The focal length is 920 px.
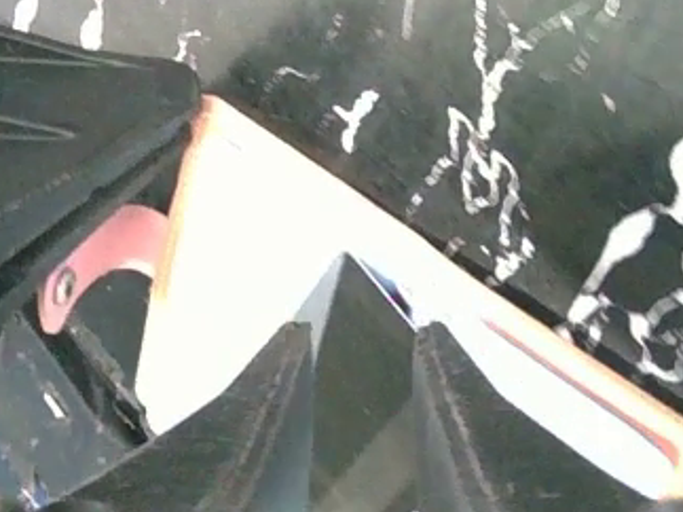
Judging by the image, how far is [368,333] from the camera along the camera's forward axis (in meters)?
0.212

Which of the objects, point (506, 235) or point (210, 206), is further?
point (210, 206)

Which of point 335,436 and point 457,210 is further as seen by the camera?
point 335,436

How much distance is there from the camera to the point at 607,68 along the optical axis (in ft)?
0.543

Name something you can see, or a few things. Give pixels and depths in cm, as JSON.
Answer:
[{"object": "card holder", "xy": [246, 214], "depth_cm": 23.3}]

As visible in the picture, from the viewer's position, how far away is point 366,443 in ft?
0.727

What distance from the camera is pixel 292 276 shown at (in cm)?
22.8

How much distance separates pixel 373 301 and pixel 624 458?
6.4 centimetres

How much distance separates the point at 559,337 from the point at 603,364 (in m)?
0.011

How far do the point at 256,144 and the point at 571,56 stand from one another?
81 mm

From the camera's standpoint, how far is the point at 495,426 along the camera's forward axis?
0.320ft

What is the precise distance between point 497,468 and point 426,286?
11.7 cm

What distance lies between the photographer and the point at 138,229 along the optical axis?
26.3 centimetres

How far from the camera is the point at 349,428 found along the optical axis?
0.224m

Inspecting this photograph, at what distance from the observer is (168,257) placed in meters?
0.260

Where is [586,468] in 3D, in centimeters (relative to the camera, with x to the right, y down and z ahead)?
(2.3, 2.0, 8.8)

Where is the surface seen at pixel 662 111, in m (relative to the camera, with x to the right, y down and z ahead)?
(0.057, -0.026, 0.161)

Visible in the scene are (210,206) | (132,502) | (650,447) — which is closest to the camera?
(132,502)
